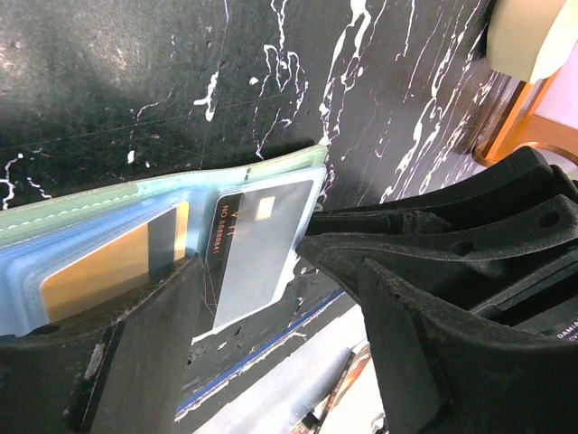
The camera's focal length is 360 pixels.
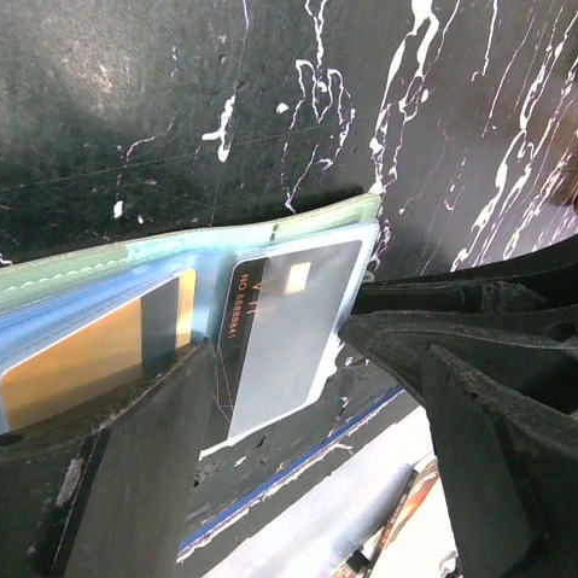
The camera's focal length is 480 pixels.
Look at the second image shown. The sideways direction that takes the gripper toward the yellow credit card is left.
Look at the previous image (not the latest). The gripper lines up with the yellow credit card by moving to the left.
